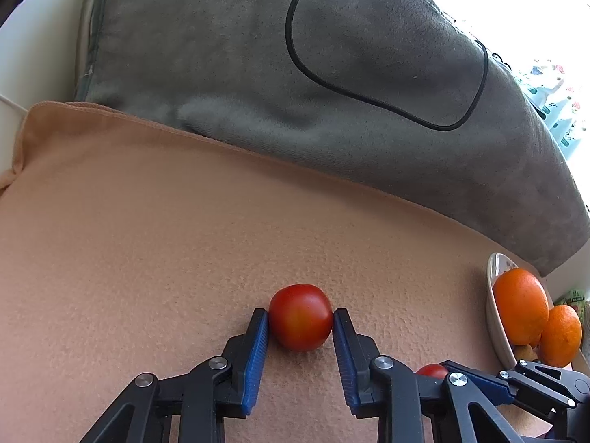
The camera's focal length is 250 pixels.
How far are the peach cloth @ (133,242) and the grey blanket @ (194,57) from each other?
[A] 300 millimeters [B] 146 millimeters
[B] 146 millimeters
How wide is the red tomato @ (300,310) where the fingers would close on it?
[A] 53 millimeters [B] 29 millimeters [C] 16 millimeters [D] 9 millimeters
[B] 29 millimeters
